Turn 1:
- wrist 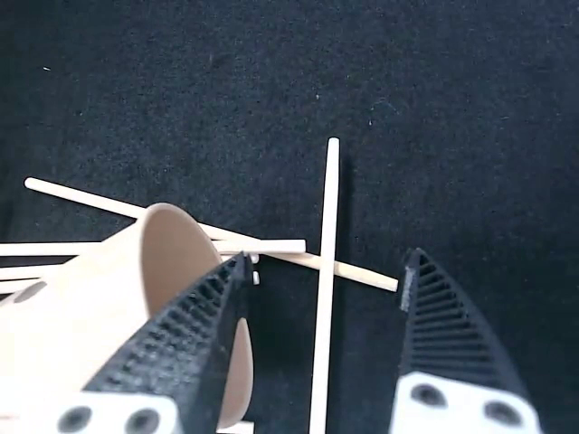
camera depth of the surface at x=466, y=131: 18.7 cm
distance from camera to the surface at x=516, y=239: 17.1 cm
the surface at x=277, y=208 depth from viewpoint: 18.9 cm
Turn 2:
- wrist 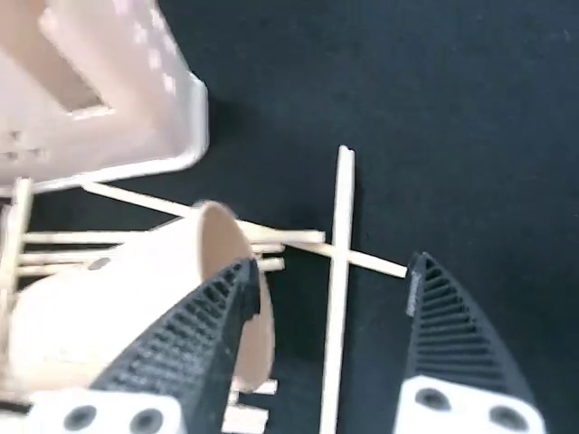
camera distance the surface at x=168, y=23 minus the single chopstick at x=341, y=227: 8.7 cm
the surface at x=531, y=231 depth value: 19.7 cm
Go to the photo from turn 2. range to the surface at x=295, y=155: 23.3 cm
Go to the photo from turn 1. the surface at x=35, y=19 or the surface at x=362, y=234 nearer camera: the surface at x=362, y=234
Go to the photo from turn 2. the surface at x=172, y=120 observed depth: 21.5 cm
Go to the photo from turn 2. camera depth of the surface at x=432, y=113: 23.0 cm
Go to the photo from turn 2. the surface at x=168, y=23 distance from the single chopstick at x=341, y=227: 20.1 cm
